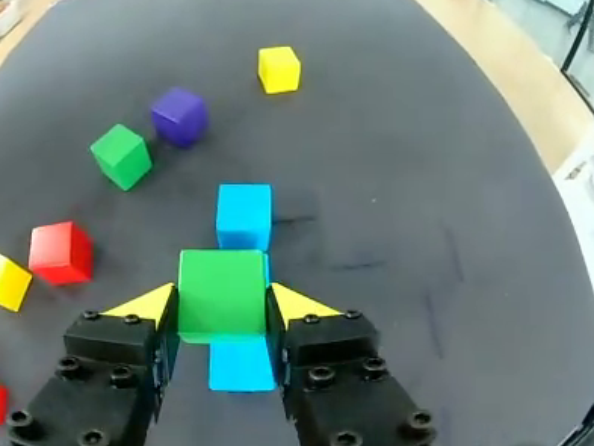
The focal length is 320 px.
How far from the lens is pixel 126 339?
2.44 inches

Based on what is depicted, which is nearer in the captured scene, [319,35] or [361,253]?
[361,253]

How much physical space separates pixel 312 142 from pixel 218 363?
0.579ft

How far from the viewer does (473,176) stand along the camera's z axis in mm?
253

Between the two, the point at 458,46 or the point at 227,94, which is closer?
the point at 227,94

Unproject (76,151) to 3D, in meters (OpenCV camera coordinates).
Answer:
(-0.181, -0.055, 0.214)

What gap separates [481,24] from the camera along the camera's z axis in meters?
2.267

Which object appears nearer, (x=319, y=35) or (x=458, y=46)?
(x=319, y=35)

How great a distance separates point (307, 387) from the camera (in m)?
0.063

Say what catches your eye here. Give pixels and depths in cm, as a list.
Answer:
- green cube (221,294): 10.3 cm

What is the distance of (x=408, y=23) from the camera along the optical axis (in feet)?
1.264

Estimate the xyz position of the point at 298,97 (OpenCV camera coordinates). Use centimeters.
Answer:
(0.4, -11.2, 27.3)

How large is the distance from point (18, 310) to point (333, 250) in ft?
0.707

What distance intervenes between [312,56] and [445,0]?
331.7 centimetres

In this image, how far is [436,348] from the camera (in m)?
0.181

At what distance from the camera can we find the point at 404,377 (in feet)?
0.560

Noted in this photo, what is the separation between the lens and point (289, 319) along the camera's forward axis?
82mm

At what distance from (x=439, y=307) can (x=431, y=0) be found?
3.287 m
